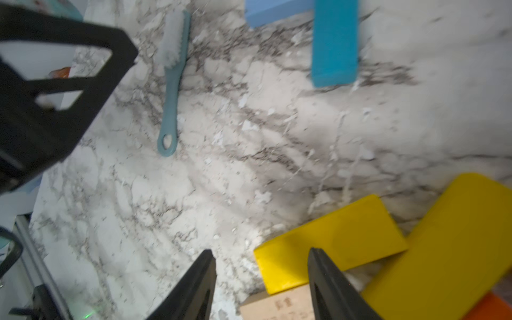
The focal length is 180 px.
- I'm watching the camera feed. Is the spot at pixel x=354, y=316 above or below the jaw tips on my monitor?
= below
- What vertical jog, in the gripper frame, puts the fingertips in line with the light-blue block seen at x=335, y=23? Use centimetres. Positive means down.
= -11.0
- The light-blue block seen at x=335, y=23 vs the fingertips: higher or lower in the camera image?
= higher
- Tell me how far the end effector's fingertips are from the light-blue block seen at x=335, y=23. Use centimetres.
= 15.0
